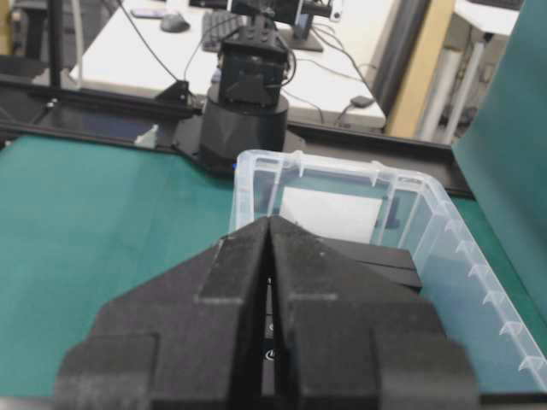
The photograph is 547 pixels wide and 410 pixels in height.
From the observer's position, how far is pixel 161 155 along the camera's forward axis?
768mm

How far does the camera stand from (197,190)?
69.3 centimetres

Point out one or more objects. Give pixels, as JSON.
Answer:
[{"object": "case", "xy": [478, 274]}]

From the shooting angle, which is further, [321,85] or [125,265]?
[321,85]

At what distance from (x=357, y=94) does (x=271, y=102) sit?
54.9cm

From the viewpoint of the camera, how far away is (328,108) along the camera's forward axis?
110.8 cm

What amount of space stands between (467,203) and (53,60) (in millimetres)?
662

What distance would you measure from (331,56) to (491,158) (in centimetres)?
76.8

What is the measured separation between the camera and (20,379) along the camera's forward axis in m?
0.427

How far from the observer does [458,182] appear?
0.827m

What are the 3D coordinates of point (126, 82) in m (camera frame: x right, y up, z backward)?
(-0.265, 0.244, -1.022)

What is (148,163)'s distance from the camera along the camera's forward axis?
748 mm

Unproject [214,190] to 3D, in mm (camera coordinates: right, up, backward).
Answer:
(-70, 31, -698)

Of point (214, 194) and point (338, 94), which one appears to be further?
point (338, 94)

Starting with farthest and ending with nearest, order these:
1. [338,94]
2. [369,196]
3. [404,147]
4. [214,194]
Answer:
[338,94] > [404,147] > [214,194] > [369,196]

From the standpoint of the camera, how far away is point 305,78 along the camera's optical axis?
1.270 meters

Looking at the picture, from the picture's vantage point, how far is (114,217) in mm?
627

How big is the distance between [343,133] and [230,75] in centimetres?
27.6
